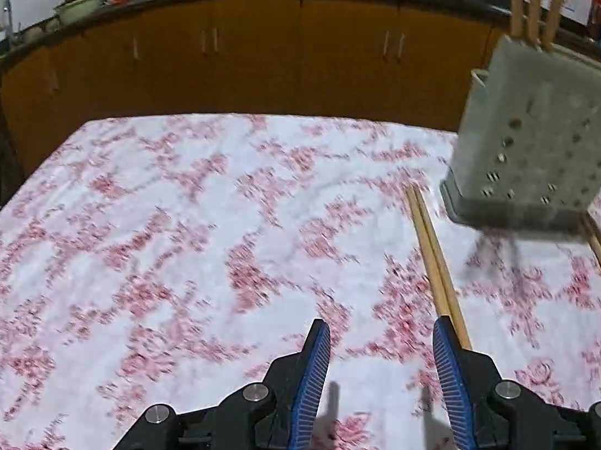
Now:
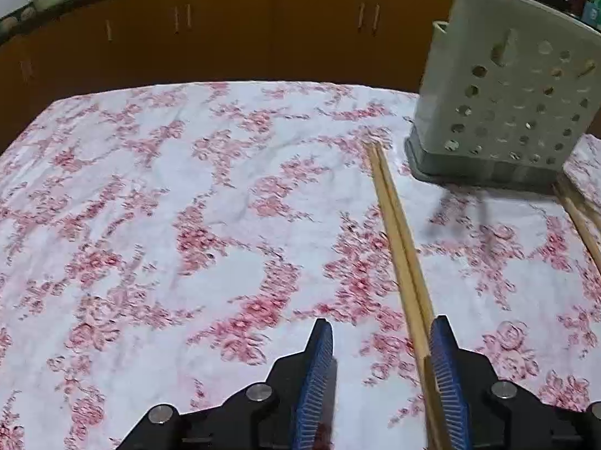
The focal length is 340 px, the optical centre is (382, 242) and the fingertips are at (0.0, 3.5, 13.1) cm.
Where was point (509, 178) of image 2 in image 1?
[539, 220]
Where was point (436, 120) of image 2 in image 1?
[473, 167]
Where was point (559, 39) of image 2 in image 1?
[588, 91]
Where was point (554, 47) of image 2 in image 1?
[584, 98]
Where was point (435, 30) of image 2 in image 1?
[473, 80]
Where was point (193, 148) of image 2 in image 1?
[237, 185]
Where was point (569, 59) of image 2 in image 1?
[597, 109]
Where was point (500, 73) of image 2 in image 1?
[534, 124]
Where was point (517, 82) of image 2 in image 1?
[549, 131]
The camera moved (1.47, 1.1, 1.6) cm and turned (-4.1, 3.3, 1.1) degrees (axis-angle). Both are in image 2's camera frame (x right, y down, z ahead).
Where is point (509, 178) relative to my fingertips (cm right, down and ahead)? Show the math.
Match in image 1: (539, 220)
Lens distortion: too large to triangulate
Depth ≈ 25.4 cm
Right of the camera ≈ 10.2 cm
Down from the camera ≈ -5.1 cm
Offset = (right, down, depth) − fingertips = (10.2, -5.1, 25.4) − (0.0, 3.5, 13.1) = (10.2, -8.6, 12.3) cm
Between the fingers? no
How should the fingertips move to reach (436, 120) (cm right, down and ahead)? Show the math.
Match in image 1: (473, 167)
Lens distortion: too large to triangulate
Depth ≈ 21.1 cm
Right of the camera ≈ 3.5 cm
Down from the camera ≈ -8.0 cm
Offset = (right, down, depth) − fingertips = (3.5, -8.0, 21.1) − (0.0, 3.5, 13.1) = (3.5, -11.5, 8.0) cm
Between the fingers? no
